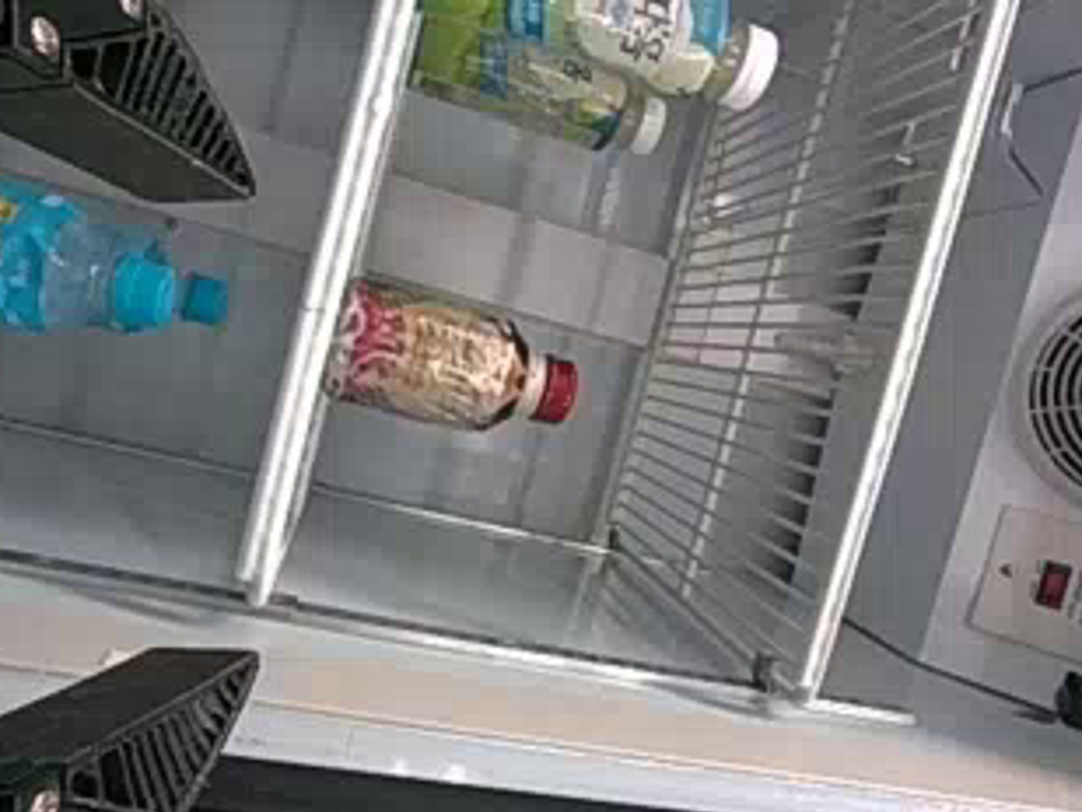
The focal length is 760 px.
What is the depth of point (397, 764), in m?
0.291
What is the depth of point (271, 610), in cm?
36.1
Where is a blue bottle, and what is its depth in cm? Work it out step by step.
Pixel: (12, 264)
Edge pixels: (44, 330), (67, 202)
Size in pixels = sqrt((67 - 44)^2 + (330 - 202)^2) = 130 px
Real size ≈ 5.8 cm
Distance = focal length * real size / size in pixels = 760 * 5.8 / 130 = 33.9 cm
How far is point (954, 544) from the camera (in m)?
0.572
